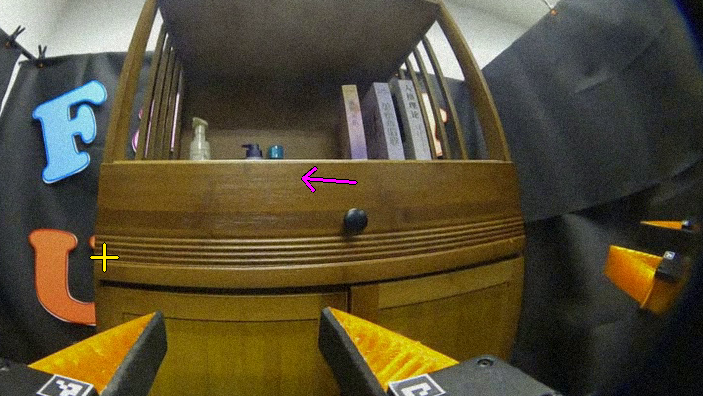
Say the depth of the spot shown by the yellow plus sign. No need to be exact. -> 23 cm.
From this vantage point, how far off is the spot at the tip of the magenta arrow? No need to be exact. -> 31 cm.
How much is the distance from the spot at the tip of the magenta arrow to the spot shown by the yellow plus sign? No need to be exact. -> 22 cm.
